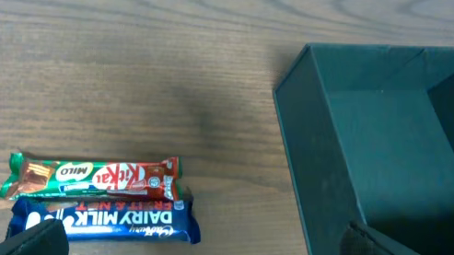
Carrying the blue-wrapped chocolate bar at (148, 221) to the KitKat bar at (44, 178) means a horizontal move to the left in the frame.
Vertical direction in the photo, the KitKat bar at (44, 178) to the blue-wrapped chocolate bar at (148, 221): down.
